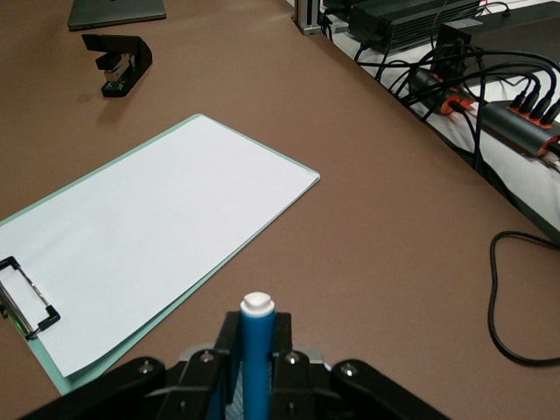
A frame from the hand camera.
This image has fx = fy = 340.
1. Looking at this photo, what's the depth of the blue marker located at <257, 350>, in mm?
145mm
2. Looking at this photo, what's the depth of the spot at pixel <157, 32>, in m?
0.720m
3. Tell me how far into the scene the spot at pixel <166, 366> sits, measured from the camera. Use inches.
9.9in
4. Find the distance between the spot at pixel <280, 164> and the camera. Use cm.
40.7cm
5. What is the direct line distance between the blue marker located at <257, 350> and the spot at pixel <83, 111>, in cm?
50.8cm
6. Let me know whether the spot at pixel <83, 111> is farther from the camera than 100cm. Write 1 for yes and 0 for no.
0
